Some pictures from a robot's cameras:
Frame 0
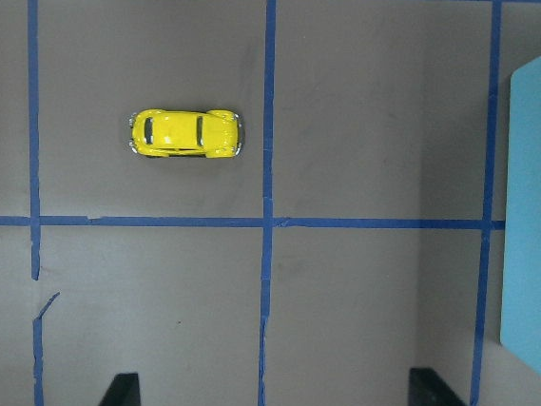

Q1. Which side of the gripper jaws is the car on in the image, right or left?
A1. Left

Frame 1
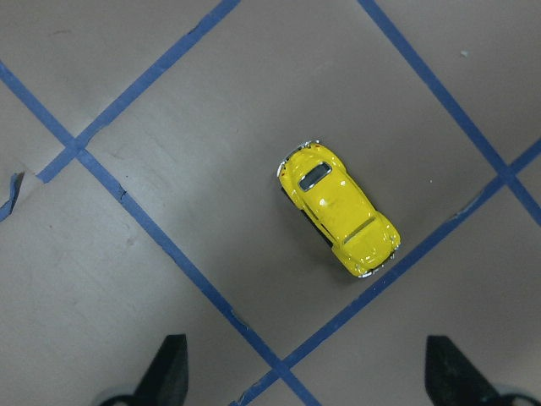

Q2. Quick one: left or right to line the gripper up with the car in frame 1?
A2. Right

